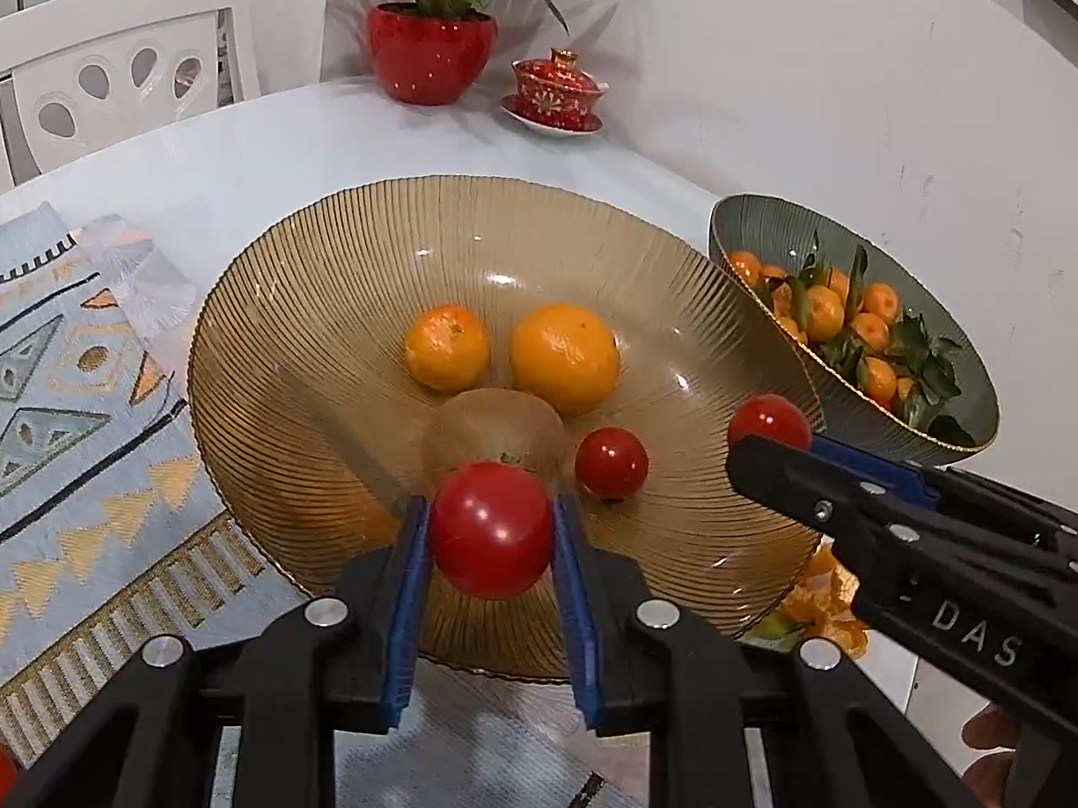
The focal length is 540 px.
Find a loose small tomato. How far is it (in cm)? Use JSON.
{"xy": [612, 464], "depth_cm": 22.8}
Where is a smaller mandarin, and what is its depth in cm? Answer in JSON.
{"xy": [447, 347], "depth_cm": 25.6}
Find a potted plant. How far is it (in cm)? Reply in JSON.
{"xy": [431, 51], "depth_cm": 51.1}
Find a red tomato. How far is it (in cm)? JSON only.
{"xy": [490, 530], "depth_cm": 10.5}
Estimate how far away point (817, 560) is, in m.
0.214
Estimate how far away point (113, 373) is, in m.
0.222
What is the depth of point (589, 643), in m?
0.073
